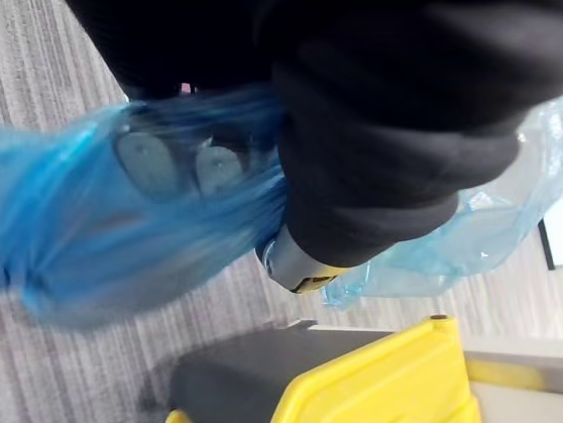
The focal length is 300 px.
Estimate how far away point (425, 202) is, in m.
0.068
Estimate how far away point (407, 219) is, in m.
0.071
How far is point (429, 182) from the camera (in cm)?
6.1
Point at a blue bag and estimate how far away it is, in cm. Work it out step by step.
Position in the image: (116, 230)
Opposite edges: (111, 106), (138, 313)
Span in the image = √((138 - 111)² + (313 - 106)²) = 209 px
Physical span ≈ 6.1 cm
Depth = focal length · physical span / span in the image = 300 · 6.1 / 209 = 8.8 cm
